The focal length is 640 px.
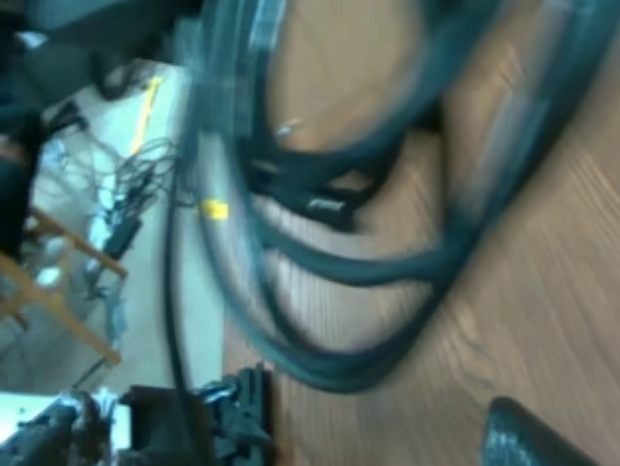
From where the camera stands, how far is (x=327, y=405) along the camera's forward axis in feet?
1.944

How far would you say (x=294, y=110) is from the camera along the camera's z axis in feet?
3.050

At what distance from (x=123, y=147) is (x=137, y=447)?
114.28 inches

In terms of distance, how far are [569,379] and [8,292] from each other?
2089mm

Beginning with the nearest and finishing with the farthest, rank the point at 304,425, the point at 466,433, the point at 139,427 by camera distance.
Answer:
the point at 139,427 < the point at 466,433 < the point at 304,425

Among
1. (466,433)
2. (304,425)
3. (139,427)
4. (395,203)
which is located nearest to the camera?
(139,427)

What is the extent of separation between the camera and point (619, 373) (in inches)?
19.04

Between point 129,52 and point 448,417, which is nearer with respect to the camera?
point 129,52

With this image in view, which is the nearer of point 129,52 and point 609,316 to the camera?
point 129,52

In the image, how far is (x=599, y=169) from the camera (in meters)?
0.616

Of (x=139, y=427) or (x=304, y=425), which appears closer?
(x=139, y=427)

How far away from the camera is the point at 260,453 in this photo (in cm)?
56.1

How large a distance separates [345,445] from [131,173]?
102.28 inches

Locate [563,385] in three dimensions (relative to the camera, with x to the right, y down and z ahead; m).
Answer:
(0.193, 0.115, 0.498)

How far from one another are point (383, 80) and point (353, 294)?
0.371 m

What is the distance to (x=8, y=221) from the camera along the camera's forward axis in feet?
6.406

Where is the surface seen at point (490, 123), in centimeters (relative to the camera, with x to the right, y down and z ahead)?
(20.5, -12.5, 72.8)

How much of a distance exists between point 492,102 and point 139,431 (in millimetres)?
538

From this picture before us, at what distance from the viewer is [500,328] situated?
21.95 inches

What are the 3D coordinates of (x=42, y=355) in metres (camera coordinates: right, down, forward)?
(-0.958, 0.437, 2.322)

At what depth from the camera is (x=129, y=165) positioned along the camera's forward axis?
303.1 cm

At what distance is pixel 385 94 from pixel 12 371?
2008 mm

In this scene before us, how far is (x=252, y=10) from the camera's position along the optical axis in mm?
129
